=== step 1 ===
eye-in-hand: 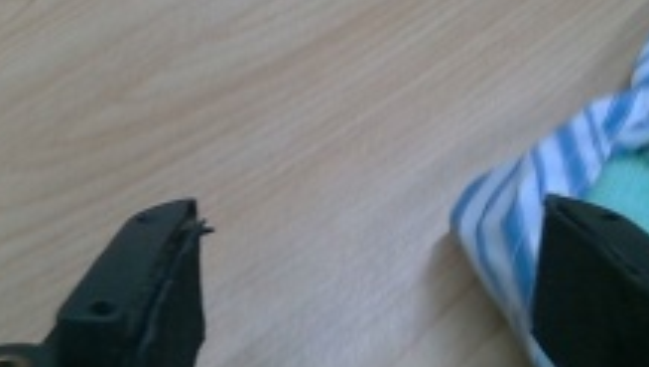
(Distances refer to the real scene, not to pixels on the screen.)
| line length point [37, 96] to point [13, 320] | 64 millimetres |
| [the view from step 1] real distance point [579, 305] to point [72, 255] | 120 millimetres |
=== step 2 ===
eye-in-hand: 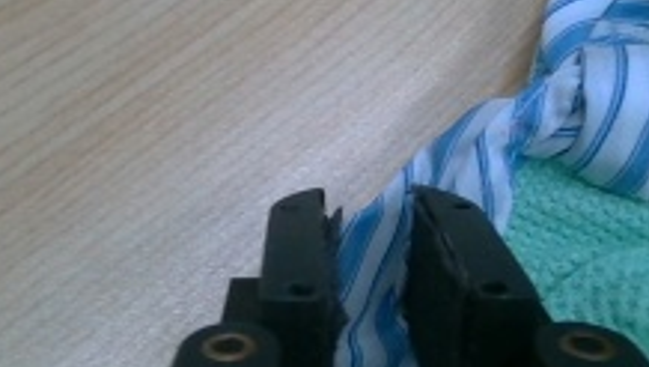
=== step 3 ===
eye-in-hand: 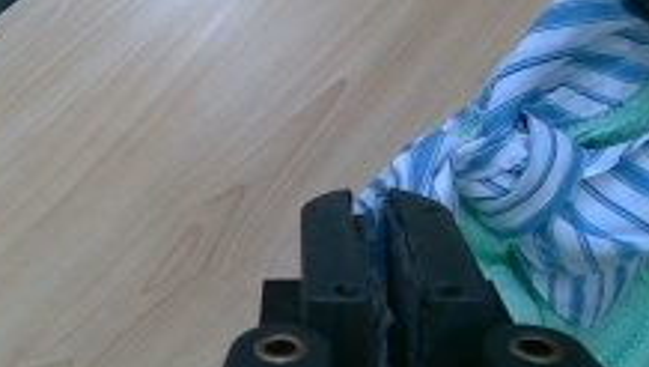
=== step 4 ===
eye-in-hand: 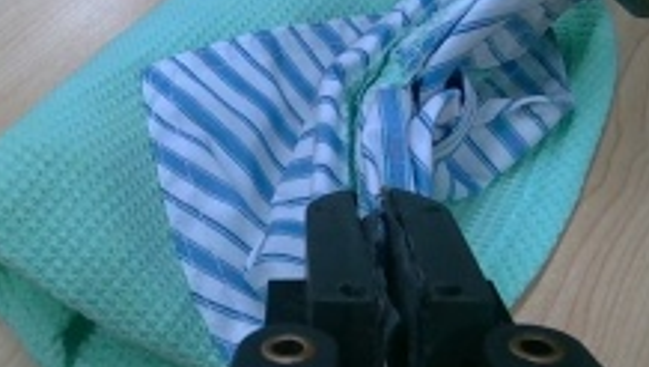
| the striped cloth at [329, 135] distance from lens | 155 millimetres |
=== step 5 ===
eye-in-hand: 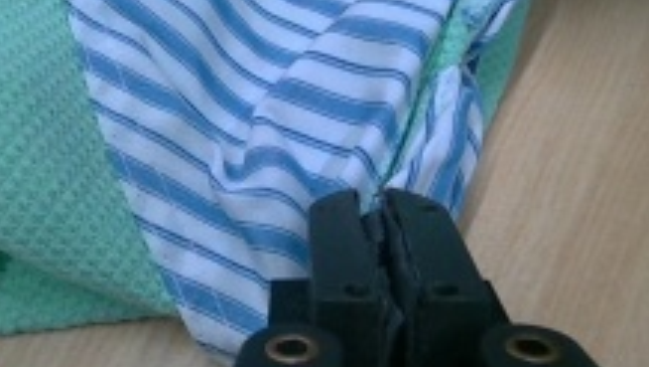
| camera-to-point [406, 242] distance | 89 millimetres |
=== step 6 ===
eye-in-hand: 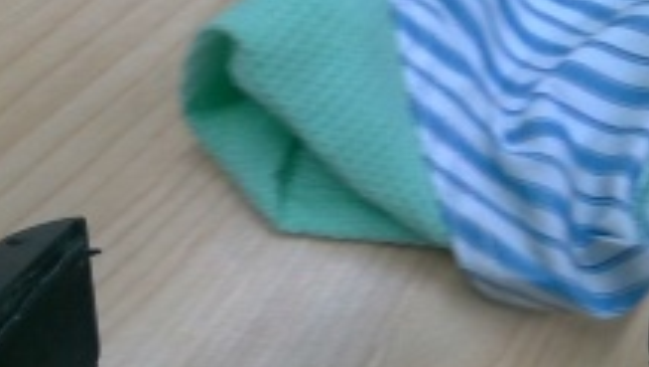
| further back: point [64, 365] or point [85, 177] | point [85, 177] |
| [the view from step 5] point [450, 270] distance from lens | 82 millimetres |
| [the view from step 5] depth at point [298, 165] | 116 millimetres |
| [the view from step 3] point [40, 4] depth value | 355 millimetres |
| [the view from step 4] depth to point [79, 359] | 140 millimetres |
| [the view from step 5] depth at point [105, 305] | 125 millimetres |
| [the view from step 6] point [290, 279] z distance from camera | 148 millimetres |
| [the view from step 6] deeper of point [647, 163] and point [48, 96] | point [48, 96] |
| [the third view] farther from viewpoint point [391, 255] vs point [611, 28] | point [611, 28] |
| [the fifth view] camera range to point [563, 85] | 153 millimetres |
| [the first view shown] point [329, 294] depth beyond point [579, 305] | 67 millimetres |
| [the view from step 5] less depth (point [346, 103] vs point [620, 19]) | point [346, 103] |
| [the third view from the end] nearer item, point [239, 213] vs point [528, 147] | point [239, 213] |
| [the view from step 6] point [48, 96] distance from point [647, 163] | 145 millimetres |
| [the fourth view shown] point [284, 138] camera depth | 163 millimetres |
